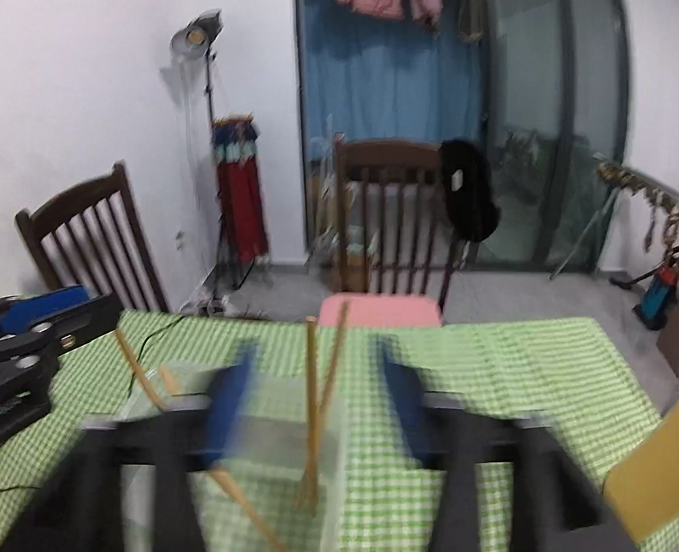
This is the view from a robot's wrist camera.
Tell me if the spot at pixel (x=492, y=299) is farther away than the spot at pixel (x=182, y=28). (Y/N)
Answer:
Y
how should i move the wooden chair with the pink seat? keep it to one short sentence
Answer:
hold it firmly by the backrest and lift it a little rather than dragging it, minding the black thing hanging on its corner.
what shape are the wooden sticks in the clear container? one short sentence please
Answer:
they're long, thin and straight.
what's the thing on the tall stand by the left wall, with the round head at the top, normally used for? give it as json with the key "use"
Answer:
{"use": "lighting up the room"}
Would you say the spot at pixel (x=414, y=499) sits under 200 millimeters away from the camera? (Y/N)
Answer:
N
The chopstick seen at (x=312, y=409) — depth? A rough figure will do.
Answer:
~181 millimeters
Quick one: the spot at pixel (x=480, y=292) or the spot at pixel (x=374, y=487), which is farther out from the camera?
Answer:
the spot at pixel (x=480, y=292)
